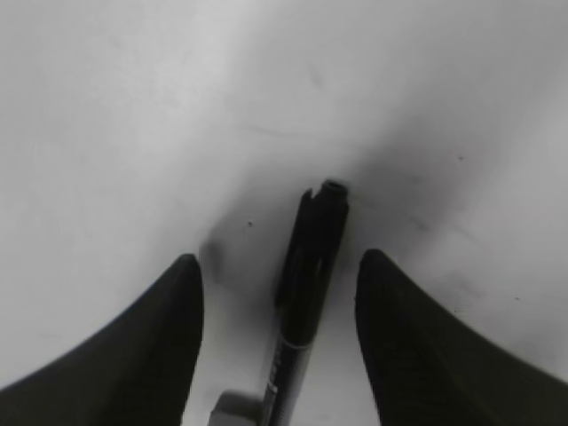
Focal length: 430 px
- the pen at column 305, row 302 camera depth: 4.6 inches
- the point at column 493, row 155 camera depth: 4.2 inches
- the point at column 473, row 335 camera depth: 3.2 inches
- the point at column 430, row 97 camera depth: 4.0 inches
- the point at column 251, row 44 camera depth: 4.0 inches
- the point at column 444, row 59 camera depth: 3.9 inches
